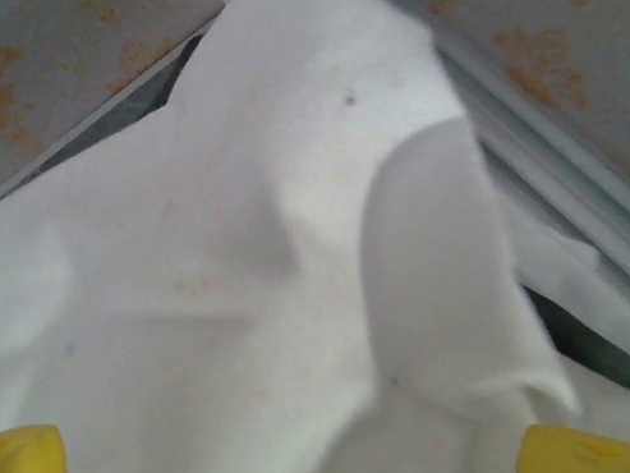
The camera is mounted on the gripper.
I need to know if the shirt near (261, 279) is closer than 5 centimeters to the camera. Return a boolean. False
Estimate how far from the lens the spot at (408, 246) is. Depth: 13.4 centimeters.
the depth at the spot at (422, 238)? The depth is 13.4 centimeters.
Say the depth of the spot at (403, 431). The depth is 12.7 centimeters.
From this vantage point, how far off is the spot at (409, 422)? The depth is 12.7 centimeters.
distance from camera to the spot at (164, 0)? Roughly 25.5 centimeters from the viewpoint.
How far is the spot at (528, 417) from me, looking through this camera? The depth is 11.8 centimeters.
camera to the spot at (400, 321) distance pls About 13.2 centimeters from the camera.
